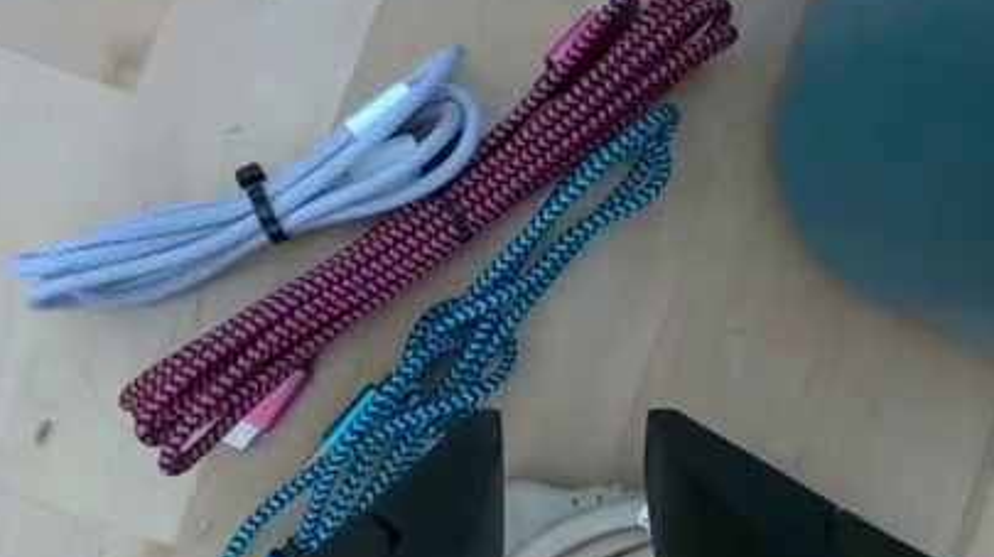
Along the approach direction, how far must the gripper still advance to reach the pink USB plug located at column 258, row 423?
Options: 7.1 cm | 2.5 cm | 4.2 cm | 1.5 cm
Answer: 7.1 cm
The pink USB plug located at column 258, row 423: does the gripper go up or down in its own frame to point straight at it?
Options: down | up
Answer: down
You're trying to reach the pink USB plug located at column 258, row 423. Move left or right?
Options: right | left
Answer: left
